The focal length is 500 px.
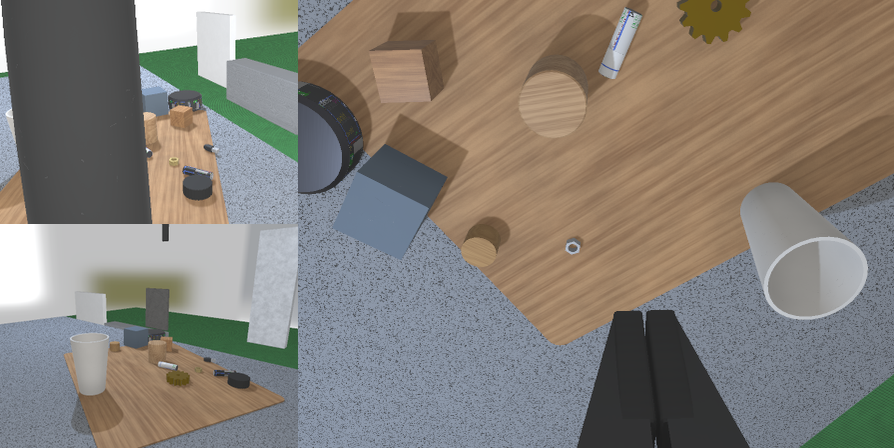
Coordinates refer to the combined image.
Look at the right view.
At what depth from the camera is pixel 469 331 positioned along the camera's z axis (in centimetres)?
52.8

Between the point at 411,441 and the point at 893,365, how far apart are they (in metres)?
0.570

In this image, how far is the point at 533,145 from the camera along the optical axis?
422 mm

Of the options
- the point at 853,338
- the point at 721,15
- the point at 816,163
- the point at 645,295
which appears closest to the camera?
the point at 721,15

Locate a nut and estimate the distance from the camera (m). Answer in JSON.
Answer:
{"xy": [573, 249], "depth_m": 0.471}

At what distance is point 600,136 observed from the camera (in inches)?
16.46

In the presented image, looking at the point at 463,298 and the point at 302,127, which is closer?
the point at 302,127

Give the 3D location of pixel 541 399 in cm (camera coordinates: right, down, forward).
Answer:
(-6.3, 20.2, 58.0)

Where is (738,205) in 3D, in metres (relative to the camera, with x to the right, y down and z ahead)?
(0.129, -0.017, 0.452)

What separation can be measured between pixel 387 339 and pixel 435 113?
262 millimetres

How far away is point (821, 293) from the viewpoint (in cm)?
38.7

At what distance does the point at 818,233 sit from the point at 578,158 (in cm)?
19.8

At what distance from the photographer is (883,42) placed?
382mm

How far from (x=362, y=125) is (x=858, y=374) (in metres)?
0.568

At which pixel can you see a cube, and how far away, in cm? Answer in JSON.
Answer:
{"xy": [407, 71], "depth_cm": 35.5}

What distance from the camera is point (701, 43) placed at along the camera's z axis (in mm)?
381

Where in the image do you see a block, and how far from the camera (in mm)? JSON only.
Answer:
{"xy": [389, 201], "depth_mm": 383}

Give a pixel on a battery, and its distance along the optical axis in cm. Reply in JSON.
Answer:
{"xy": [619, 43], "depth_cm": 36.7}

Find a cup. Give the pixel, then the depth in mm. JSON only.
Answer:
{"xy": [809, 266], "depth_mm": 411}

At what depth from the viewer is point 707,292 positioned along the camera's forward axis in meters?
0.504

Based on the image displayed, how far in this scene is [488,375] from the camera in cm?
56.0

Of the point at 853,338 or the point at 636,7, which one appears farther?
the point at 853,338

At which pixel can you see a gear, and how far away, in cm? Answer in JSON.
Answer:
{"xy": [718, 16], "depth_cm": 35.8}
